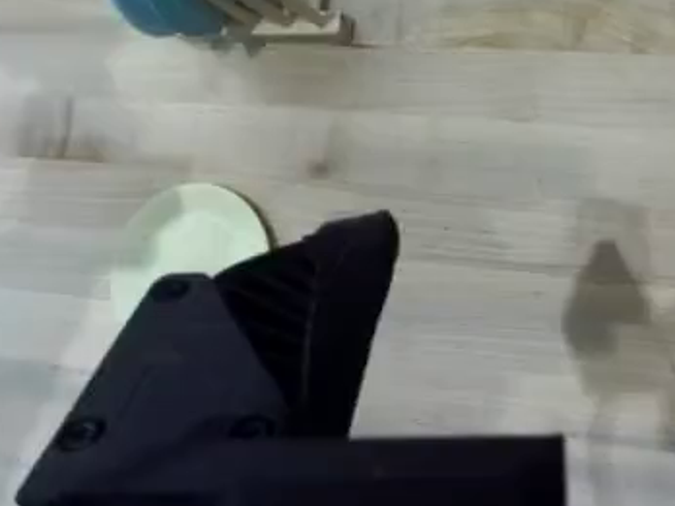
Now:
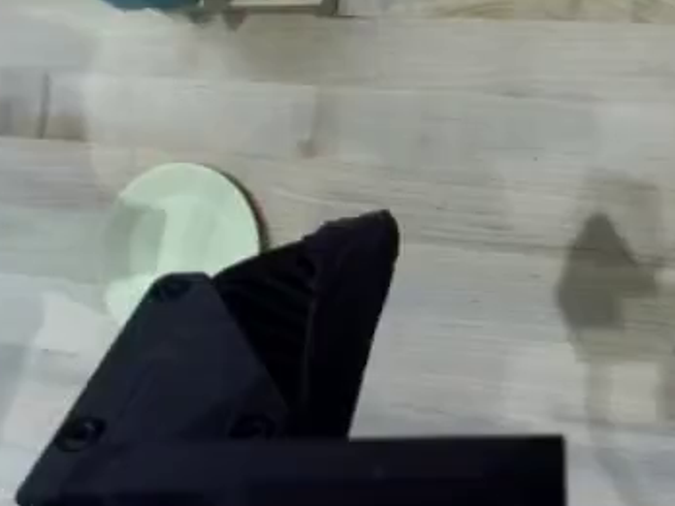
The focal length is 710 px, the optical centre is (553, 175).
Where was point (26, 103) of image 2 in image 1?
[48, 126]
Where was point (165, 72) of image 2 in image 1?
[186, 97]
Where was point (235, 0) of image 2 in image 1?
[256, 29]
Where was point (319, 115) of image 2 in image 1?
[332, 138]
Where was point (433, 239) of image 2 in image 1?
[439, 257]
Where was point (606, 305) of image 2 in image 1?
[606, 322]
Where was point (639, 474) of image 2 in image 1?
[637, 489]
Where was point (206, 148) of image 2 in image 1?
[222, 169]
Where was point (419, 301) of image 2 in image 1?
[425, 318]
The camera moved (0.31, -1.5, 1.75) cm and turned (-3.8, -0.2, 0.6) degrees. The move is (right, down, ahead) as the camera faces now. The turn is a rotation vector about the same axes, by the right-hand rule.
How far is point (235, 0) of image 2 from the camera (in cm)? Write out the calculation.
Same point in image 1: (256, 29)
Lens distortion: small
With the camera's turn undone = (256, 29) rotated by (3.8, 0.2, -0.6) degrees = (252, -17)
Parallax in x = 252 - 235 = 17 px
Pixels from centre = 252 - 553 = -301 px
Depth = (focal length × move right - pixels from centre × move ahead) / parallax = (710 × 0.31 - (-301) × 1.75) / 17 = (220.1 - (-526.75)) / 17 = 746.85 / 17 = 43.9 cm
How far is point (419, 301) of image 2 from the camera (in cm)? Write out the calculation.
Same point in image 1: (425, 318)
Lens distortion: small
With the camera's turn undone = (425, 318) rotated by (3.8, 0.2, -0.6) degrees = (430, 271)
Parallax in y = 271 - 301 = -30 px
Pixels from centre = 271 - 175 = 96 px
Depth = (focal length × move down - pixels from centre × move ahead) / parallax = (710 × (-1.5) - 96 × 1.75) / (-30) = (-1065 - 168) / (-30) = -1233 / (-30) = 41.1 cm
